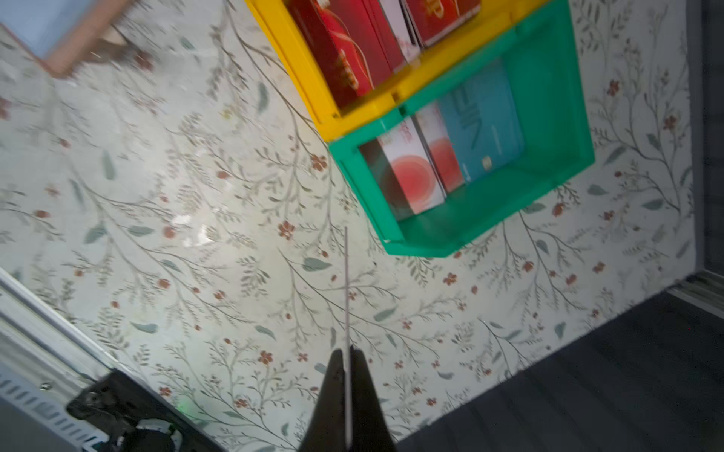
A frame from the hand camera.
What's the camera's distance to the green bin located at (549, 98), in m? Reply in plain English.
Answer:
The green bin located at (549, 98) is at a depth of 0.199 meters.
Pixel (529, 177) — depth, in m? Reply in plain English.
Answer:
From where the picture was taken, pixel (529, 177) is about 0.219 meters away.
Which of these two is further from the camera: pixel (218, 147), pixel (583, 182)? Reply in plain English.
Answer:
When pixel (218, 147) and pixel (583, 182) are compared by camera distance, the farther is pixel (583, 182).
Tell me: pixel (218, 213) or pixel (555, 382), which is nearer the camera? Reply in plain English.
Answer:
Measured from the camera, the closer of pixel (218, 213) and pixel (555, 382) is pixel (218, 213).
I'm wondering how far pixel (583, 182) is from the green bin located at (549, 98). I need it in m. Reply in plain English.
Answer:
The green bin located at (549, 98) and pixel (583, 182) are 0.161 meters apart.
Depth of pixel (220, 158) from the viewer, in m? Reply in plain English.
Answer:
From the lens, pixel (220, 158) is about 0.241 meters away.
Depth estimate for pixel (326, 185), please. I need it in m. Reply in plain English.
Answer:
Pixel (326, 185) sits 0.261 meters from the camera.
